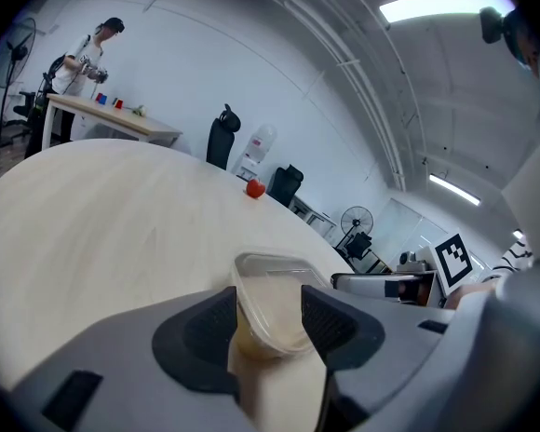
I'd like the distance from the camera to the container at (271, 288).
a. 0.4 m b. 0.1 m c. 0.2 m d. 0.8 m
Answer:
c. 0.2 m
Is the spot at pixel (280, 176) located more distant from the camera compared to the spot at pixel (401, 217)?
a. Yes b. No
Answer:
b. No
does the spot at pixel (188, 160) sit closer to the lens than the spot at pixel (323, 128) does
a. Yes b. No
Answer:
a. Yes
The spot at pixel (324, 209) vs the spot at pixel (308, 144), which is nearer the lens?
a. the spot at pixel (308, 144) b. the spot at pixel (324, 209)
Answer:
a. the spot at pixel (308, 144)
